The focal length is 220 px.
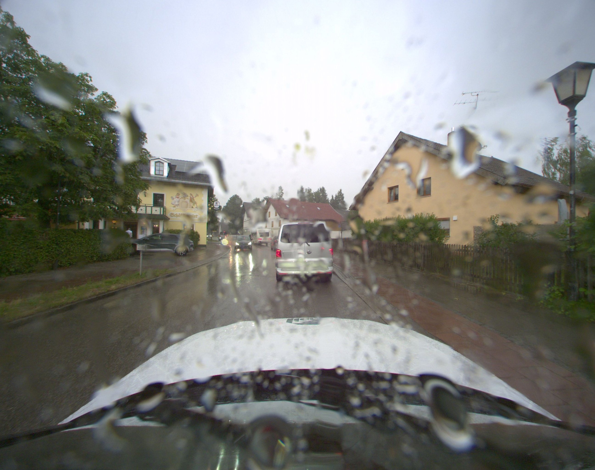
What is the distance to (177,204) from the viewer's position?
23094mm

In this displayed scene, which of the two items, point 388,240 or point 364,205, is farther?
point 364,205

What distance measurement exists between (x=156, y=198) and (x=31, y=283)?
17810 millimetres

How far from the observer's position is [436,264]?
295 inches

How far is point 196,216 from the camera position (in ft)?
78.1

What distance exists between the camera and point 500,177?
10.3 meters

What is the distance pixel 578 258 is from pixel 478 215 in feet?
30.1

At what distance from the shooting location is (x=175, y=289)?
22704 millimetres

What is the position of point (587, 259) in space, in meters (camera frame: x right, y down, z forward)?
(4.74, 0.42, 3.68)

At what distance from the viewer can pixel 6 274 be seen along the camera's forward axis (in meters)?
7.31

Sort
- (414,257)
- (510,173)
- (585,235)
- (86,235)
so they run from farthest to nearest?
1. (510,173)
2. (86,235)
3. (414,257)
4. (585,235)

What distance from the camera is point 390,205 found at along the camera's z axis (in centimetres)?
1721

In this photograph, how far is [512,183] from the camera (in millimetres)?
10034

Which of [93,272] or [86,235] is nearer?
[93,272]

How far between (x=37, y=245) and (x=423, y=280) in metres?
14.1

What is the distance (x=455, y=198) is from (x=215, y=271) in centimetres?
1351

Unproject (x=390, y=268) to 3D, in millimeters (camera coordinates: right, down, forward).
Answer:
(3566, 1397, 8944)

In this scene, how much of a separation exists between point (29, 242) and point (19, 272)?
108 cm

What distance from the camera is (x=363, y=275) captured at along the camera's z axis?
26.0 feet

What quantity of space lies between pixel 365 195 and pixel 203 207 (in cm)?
1686

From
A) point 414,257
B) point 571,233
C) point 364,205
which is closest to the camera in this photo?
point 571,233

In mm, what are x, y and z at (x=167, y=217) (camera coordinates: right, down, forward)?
(-13661, -1640, 22741)

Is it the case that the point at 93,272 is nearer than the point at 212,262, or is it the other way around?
the point at 93,272
